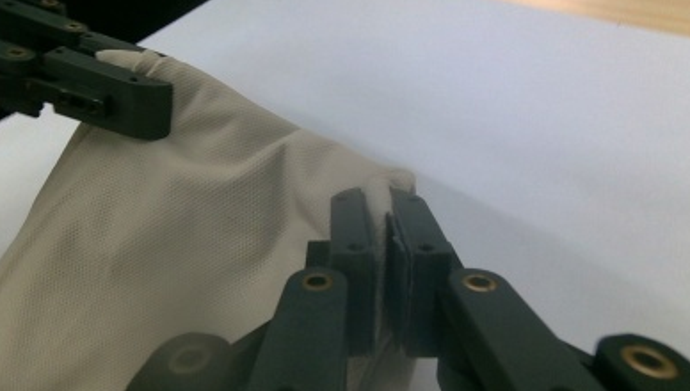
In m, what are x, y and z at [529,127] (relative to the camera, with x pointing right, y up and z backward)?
(0.102, 0.038, -0.215)

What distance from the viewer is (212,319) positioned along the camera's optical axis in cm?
12.8

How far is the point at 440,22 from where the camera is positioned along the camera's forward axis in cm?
30.6

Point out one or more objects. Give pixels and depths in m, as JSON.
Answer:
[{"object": "cloth", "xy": [184, 244], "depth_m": 0.129}]

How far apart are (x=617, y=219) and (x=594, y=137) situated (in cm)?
5.2

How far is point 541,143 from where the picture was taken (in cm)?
20.7

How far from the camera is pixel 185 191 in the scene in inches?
5.07

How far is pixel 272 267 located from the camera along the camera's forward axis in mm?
128

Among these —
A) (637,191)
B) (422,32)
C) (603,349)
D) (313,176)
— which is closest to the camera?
(603,349)

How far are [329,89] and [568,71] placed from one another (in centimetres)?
15.4

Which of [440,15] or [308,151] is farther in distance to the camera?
[440,15]

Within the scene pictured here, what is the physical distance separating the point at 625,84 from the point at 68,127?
0.420m

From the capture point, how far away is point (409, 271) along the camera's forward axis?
79 millimetres

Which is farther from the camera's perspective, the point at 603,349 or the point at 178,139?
the point at 178,139

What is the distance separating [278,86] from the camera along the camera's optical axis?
0.982 ft

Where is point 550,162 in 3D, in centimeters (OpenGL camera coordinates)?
(10.4, 1.7, -19.7)

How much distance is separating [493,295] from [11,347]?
175 millimetres

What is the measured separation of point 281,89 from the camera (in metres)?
0.296
